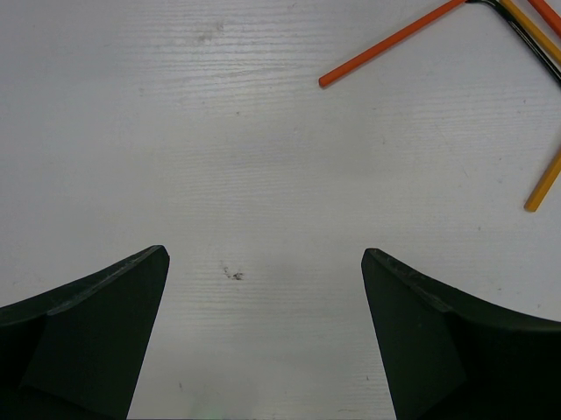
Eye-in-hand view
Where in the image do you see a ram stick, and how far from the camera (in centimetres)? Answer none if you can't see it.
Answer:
none
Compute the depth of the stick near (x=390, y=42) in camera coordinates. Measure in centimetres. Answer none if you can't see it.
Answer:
24.3 cm
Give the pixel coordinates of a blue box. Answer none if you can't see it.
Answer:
none
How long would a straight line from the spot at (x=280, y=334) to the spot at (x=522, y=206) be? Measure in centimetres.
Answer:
21.7 cm
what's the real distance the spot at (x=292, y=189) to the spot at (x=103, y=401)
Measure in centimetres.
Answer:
19.5 cm
